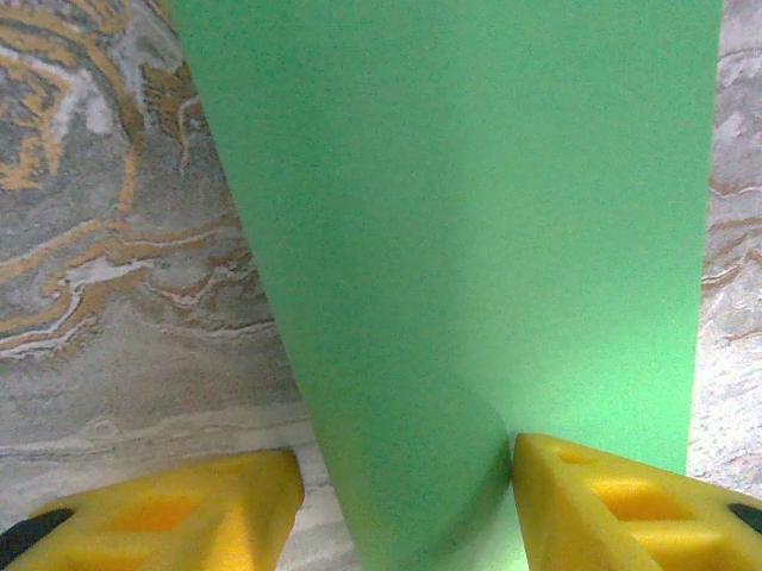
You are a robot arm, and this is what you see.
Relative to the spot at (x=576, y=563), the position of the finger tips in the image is higher.
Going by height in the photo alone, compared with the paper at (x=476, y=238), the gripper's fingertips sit lower.
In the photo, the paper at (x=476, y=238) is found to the right of the gripper.
